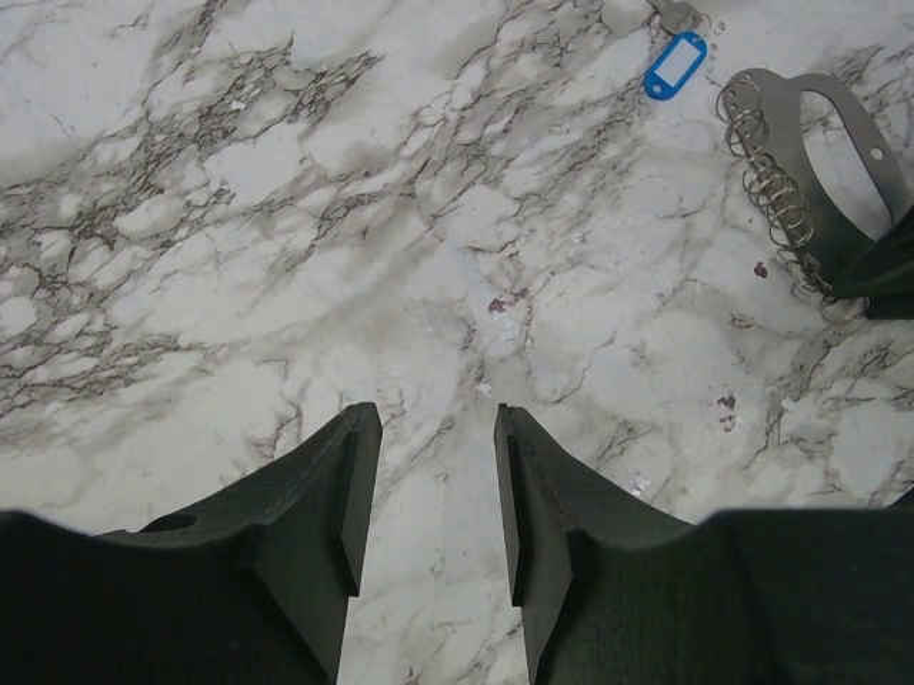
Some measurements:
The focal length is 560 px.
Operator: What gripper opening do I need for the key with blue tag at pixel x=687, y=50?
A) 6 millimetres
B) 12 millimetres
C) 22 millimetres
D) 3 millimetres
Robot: C
